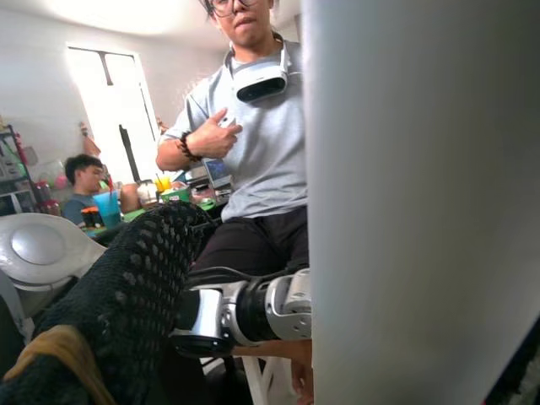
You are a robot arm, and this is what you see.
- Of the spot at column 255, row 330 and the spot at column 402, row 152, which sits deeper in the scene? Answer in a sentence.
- That would be the spot at column 255, row 330.
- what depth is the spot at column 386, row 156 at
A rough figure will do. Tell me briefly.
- Around 11 centimeters.
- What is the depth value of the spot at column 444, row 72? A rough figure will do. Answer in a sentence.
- The camera is 10 centimeters from the spot at column 444, row 72.
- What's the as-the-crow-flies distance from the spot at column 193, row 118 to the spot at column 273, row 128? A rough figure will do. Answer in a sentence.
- I'd say 25 centimeters.
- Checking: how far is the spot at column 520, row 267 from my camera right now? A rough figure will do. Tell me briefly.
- 12 centimeters, roughly.
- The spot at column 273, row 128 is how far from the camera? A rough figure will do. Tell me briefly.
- Somewhere near 97 centimeters.
